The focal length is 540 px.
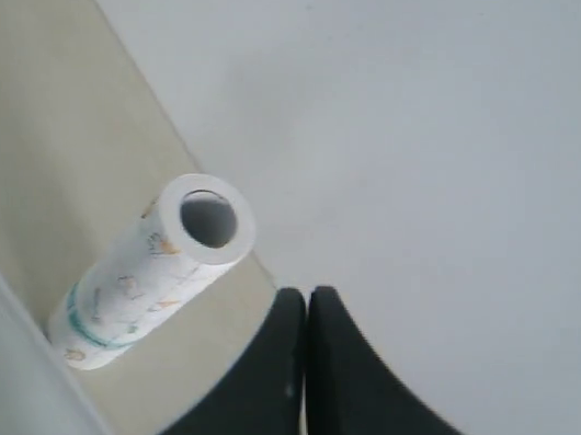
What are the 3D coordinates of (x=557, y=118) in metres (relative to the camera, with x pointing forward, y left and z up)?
(0.453, -0.229, 0.084)

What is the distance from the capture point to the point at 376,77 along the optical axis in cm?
54.5

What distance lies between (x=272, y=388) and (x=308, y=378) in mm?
25

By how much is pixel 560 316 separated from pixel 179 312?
1.348 feet

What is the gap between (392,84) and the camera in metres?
0.54

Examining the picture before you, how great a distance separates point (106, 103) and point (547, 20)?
543 mm

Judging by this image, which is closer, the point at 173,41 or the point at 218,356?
the point at 218,356

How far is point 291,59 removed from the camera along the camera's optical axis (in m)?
0.60

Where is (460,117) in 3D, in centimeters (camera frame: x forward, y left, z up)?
(50.5, -16.2, 9.5)

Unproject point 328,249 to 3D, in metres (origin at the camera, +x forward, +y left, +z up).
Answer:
(0.667, -0.047, -0.039)

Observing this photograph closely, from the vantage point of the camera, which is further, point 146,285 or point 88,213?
point 88,213

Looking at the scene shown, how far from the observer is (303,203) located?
666mm

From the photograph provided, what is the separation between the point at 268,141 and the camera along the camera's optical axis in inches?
26.29

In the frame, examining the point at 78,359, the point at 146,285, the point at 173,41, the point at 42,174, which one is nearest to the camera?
the point at 146,285

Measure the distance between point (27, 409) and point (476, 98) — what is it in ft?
1.63

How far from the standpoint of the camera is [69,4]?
2.508ft

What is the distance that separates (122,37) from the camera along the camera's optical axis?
77.8 centimetres

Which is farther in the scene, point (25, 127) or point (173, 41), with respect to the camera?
point (173, 41)

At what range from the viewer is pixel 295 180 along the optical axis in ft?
2.17

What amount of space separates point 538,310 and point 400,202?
170mm

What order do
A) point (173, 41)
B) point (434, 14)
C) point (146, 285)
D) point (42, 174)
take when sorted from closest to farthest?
1. point (146, 285)
2. point (434, 14)
3. point (42, 174)
4. point (173, 41)

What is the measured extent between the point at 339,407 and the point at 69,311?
490mm

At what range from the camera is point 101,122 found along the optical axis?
0.71m
